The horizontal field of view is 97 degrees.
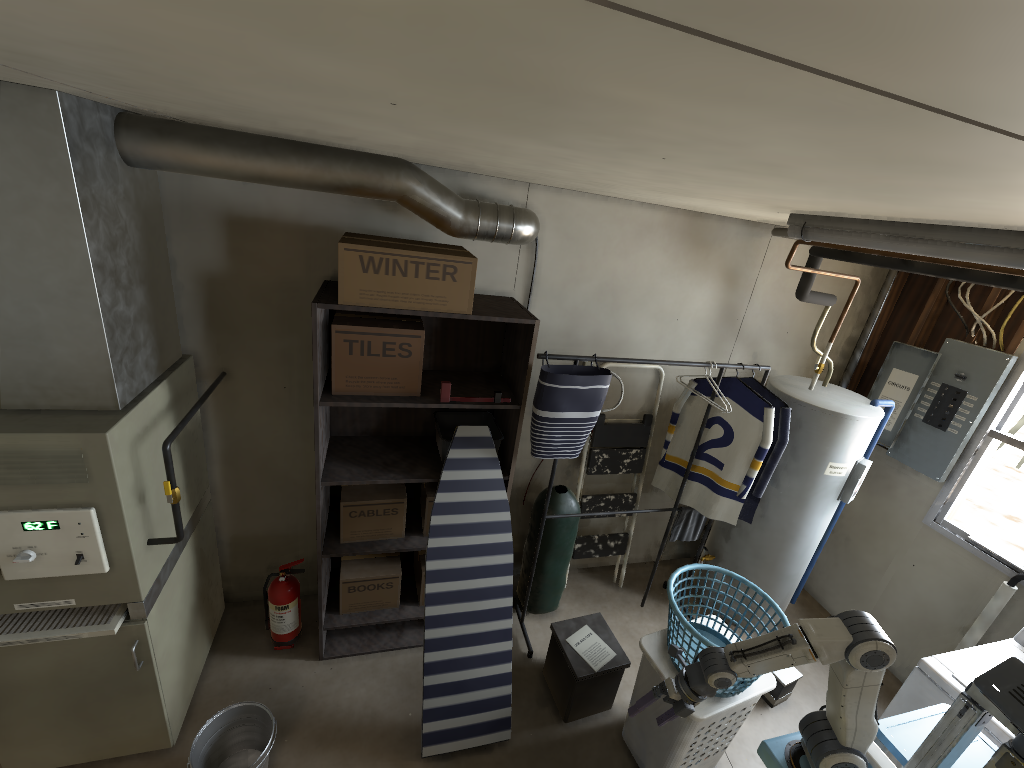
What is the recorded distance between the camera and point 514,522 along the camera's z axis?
112.35 inches

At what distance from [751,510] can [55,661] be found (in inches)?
121.26

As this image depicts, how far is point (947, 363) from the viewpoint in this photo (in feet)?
8.156

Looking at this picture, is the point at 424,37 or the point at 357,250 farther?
the point at 357,250

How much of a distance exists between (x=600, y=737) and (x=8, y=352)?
275.1 centimetres

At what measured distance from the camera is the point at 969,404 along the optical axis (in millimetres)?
2388

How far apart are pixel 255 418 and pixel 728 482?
243.8 centimetres

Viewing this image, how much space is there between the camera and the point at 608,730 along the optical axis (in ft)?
7.222

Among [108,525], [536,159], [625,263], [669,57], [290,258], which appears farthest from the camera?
[625,263]

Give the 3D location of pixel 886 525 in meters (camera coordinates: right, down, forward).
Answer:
(2.330, 0.881, 2.800)

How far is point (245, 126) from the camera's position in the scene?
136.5 cm

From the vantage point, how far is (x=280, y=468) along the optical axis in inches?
90.65

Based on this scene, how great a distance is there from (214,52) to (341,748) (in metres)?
2.497

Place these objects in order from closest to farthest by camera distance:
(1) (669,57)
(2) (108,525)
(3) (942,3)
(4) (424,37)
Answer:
1. (3) (942,3)
2. (1) (669,57)
3. (4) (424,37)
4. (2) (108,525)

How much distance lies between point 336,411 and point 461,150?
154.7 centimetres

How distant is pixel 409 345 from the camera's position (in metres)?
1.857

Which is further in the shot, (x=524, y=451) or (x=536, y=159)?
(x=524, y=451)

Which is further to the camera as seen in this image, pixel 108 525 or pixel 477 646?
pixel 477 646

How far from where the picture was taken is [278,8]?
0.302m

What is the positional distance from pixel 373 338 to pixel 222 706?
72.55 inches

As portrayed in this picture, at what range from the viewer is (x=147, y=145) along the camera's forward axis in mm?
1415

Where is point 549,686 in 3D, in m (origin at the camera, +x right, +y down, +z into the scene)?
(0.195, 1.575, 2.343)

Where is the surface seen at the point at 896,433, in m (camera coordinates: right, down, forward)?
(2.288, 0.295, 2.678)
